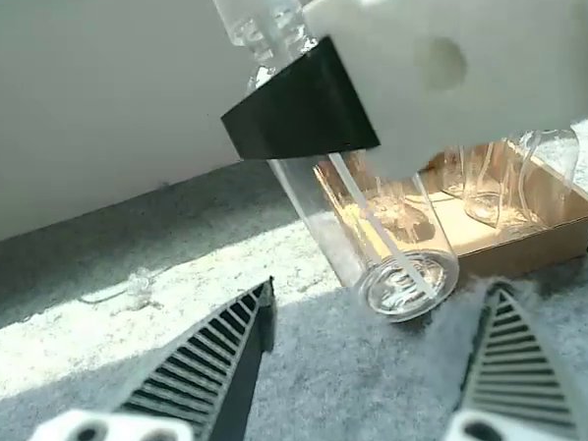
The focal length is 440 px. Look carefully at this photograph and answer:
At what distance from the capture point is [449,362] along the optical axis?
27.2cm

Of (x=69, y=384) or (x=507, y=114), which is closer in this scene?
(x=507, y=114)

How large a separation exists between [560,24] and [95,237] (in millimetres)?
459

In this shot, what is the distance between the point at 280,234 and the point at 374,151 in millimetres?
305

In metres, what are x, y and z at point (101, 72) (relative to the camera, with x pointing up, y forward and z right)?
(0.140, 0.420, -0.182)

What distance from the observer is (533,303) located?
0.959 feet

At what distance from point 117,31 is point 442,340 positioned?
0.375 meters

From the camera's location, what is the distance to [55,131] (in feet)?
1.436

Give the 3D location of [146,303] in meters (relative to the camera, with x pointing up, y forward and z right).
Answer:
(-0.068, 0.364, -0.122)

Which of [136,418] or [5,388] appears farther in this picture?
[5,388]

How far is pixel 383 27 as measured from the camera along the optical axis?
0.079m

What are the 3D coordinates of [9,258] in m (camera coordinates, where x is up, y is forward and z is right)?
(-0.040, 0.455, -0.293)

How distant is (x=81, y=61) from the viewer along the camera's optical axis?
0.409 m

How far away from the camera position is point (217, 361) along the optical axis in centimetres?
10.1

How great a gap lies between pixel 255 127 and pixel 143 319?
28.2cm

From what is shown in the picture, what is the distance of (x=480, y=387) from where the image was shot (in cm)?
8.5

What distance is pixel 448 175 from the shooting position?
38.8 centimetres

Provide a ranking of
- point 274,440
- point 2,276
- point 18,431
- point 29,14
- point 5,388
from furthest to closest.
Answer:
1. point 2,276
2. point 29,14
3. point 5,388
4. point 18,431
5. point 274,440

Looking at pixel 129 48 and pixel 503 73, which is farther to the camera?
pixel 129 48

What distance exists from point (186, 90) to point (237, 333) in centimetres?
38.9

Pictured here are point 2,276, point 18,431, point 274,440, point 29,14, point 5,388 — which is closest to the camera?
point 274,440

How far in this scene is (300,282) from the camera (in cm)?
34.9

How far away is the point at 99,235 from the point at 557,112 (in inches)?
17.84
